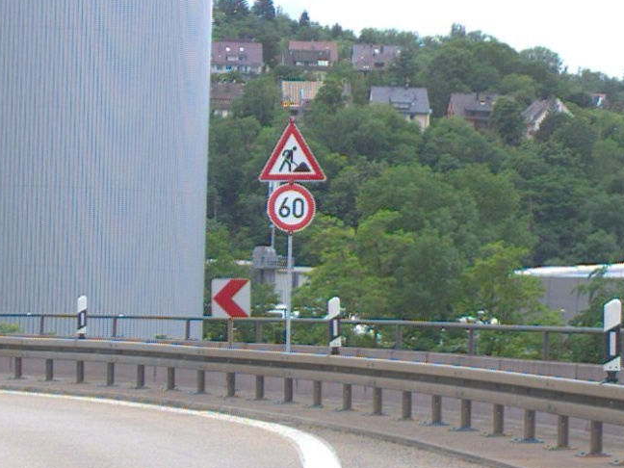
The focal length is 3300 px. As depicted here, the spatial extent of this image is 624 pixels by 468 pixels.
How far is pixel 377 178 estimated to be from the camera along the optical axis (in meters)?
40.8

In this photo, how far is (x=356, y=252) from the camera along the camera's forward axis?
40794 millimetres

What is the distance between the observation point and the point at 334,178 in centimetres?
4086

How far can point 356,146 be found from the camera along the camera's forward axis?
40988 millimetres

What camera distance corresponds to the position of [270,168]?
40779 mm

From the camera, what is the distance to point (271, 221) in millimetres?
40815

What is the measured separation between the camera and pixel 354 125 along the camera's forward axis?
134 feet

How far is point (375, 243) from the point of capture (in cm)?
4086
